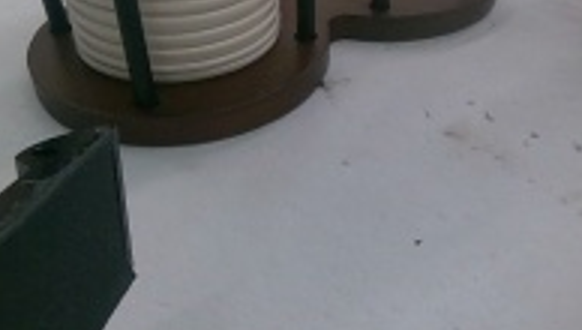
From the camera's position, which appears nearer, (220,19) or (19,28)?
(220,19)

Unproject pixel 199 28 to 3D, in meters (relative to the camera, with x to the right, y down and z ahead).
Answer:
(-0.028, -0.042, 0.202)

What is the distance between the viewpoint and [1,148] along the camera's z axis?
0.688 ft

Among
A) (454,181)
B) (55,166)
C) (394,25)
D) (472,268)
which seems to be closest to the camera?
(55,166)

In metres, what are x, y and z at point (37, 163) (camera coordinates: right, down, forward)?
(-0.034, 0.000, 0.091)

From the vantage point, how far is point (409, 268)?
0.165 meters

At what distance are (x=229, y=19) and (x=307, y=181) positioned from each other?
5.7cm

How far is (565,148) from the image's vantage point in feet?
0.659

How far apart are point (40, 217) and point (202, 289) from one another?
87 mm

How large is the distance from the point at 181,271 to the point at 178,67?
71 mm

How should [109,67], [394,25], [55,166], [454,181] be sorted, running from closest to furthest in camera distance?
[55,166] < [454,181] < [109,67] < [394,25]

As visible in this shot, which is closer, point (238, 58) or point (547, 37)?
point (238, 58)

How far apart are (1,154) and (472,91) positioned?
0.156 m

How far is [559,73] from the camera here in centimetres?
23.4

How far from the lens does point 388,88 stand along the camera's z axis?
0.230m

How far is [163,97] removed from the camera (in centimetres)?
20.9

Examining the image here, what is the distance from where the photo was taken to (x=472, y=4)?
0.259 metres

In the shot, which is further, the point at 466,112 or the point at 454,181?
the point at 466,112

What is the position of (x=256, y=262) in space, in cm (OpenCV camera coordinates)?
(-0.9, 2.5, 16.9)

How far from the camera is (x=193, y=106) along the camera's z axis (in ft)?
0.675

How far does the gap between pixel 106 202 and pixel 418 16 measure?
0.183 metres

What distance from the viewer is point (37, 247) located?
0.078m

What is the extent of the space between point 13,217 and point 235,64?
148 millimetres
